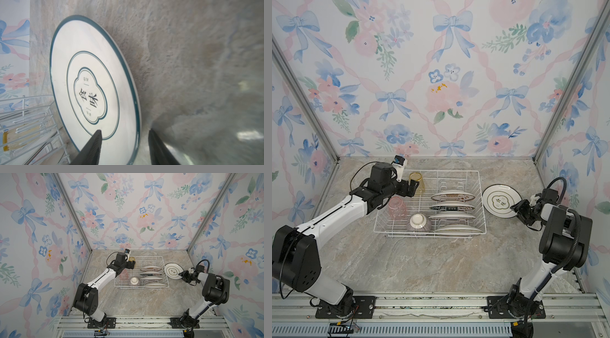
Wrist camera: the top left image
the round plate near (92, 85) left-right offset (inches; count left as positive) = +1.8
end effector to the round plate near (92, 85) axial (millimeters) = 57
